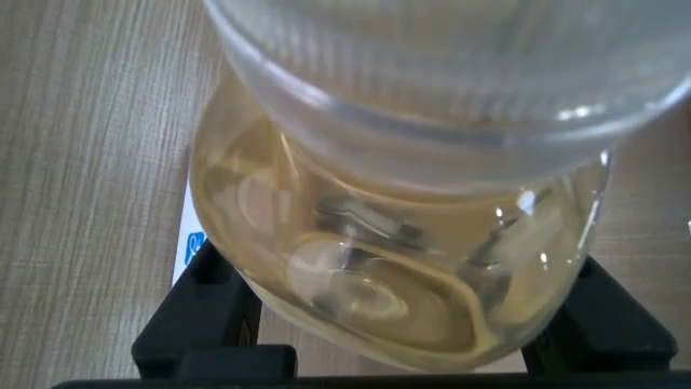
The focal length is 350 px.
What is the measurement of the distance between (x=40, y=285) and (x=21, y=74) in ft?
0.315

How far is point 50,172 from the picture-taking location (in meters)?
0.160

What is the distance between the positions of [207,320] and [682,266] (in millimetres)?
417

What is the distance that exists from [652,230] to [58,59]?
470mm

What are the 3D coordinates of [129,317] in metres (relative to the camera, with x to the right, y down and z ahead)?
(-0.106, 0.061, 0.173)

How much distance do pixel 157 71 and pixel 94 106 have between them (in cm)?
4.2

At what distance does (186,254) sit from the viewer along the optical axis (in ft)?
0.601

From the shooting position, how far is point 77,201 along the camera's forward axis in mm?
165

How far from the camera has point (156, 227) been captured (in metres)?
0.189

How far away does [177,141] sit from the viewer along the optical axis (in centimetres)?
20.6

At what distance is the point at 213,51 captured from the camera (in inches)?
9.16

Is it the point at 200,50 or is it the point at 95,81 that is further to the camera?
the point at 200,50

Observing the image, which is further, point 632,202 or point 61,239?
point 632,202

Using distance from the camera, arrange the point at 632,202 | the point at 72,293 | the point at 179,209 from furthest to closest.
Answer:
the point at 632,202, the point at 179,209, the point at 72,293

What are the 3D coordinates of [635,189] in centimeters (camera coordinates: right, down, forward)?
(28.5, -0.4, 34.1)

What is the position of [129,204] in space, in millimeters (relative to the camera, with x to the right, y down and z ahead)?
(-111, 6, 181)

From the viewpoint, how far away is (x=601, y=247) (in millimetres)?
337

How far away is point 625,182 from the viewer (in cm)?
34.3

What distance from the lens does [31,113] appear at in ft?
0.523

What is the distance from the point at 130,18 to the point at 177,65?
33mm

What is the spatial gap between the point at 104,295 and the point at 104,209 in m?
0.042

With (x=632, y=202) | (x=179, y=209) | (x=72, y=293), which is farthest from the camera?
(x=632, y=202)

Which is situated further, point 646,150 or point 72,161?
point 646,150
